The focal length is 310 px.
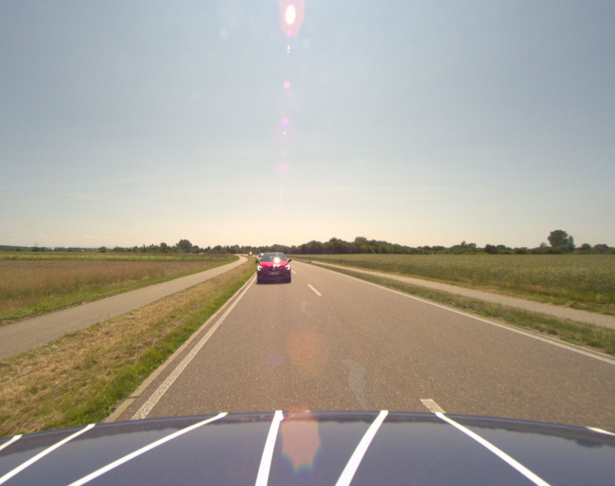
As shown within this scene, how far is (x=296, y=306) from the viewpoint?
30.9 ft

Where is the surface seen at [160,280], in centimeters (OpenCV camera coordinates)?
(-1055, 262, 2119)

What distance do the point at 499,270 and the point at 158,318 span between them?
23667 mm

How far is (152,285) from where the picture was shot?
1830 cm

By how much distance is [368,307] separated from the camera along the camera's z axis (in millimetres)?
9227

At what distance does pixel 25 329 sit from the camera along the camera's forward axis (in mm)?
7966

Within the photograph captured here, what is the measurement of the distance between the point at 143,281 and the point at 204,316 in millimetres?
14515

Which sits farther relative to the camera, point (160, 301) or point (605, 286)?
point (605, 286)

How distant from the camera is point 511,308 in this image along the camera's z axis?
12.0m

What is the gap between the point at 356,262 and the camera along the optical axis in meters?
44.4

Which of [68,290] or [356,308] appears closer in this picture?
[356,308]

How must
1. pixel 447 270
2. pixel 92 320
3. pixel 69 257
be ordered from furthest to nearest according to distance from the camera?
1. pixel 69 257
2. pixel 447 270
3. pixel 92 320

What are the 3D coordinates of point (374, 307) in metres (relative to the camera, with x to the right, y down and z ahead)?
(1.88, 1.88, 9.25)

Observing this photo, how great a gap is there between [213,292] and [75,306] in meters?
5.22

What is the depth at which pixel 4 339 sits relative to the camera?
6961 millimetres

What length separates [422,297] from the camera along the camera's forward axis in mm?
11047

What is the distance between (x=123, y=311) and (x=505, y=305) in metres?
14.4

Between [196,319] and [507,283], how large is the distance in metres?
17.7

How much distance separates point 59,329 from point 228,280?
457 inches

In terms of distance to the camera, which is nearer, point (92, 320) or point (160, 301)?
point (92, 320)

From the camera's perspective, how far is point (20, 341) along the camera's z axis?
6.83m

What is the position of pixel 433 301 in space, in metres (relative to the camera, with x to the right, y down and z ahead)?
(3.88, 1.85, 10.17)

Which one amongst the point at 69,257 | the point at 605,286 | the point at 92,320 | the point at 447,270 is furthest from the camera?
the point at 69,257
